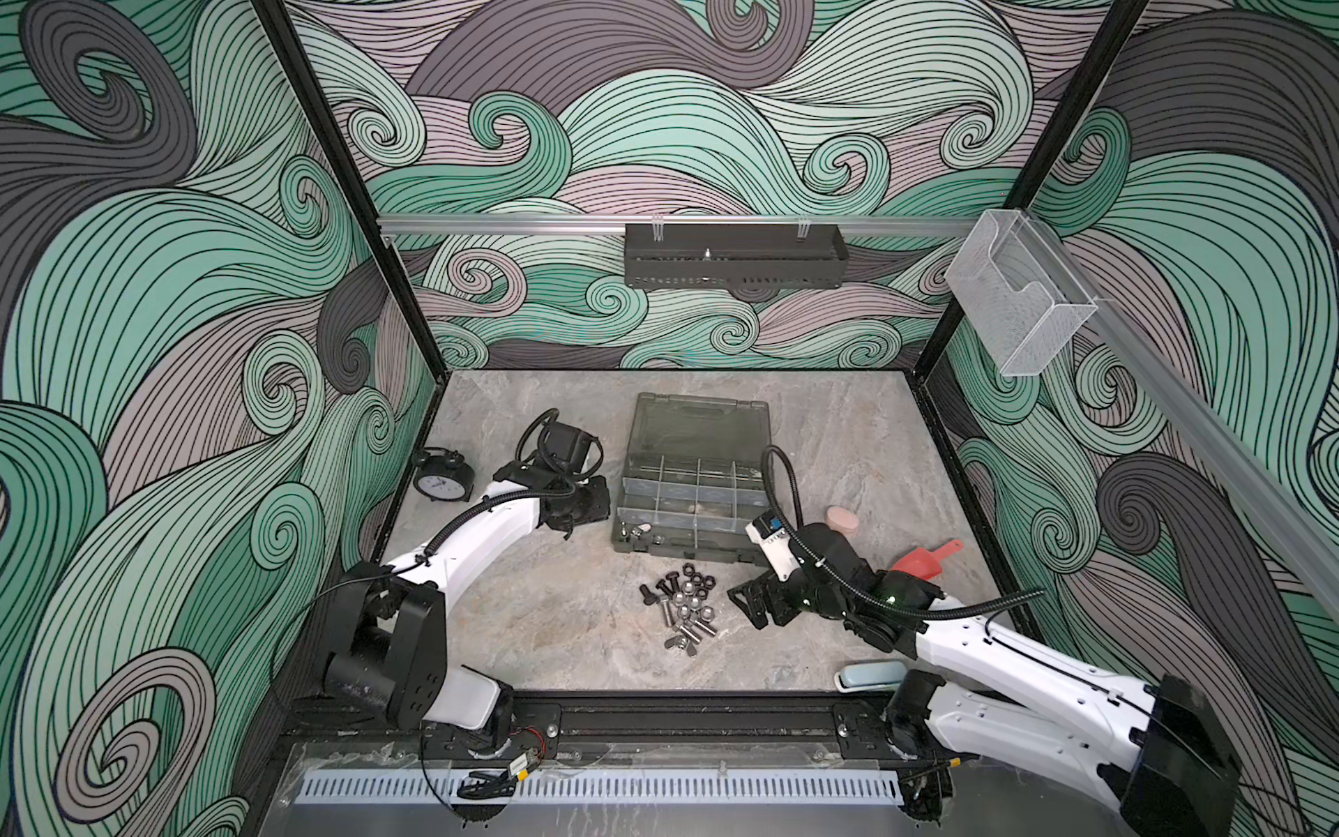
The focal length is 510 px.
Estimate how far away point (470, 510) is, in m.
0.551
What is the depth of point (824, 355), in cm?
124.6
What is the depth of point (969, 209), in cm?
96.6
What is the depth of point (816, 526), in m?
0.642
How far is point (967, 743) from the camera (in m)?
0.596
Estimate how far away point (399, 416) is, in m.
1.098
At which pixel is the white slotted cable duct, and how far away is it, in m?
(830, 786), 0.713 m
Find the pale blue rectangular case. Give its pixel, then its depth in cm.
(858, 676), 76.3 cm
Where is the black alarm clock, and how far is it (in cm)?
(443, 475), 93.8 cm
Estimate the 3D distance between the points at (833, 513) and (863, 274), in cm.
50.2
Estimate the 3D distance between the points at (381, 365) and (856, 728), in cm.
106.1
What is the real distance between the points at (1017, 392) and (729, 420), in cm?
55.7
